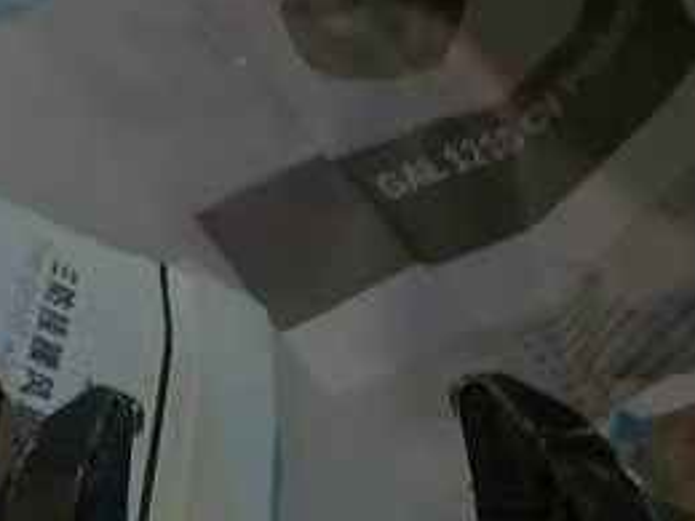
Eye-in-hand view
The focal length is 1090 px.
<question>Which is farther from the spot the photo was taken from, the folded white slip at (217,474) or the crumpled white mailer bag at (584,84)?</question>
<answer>Probably the crumpled white mailer bag.</answer>
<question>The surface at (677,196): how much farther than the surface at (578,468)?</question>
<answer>Roughly 15.5 cm farther from the camera.</answer>
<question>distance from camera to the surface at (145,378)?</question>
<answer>18.0 cm, roughly.</answer>
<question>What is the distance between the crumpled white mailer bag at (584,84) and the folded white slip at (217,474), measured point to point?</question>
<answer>The distance is about 14.6 cm.</answer>
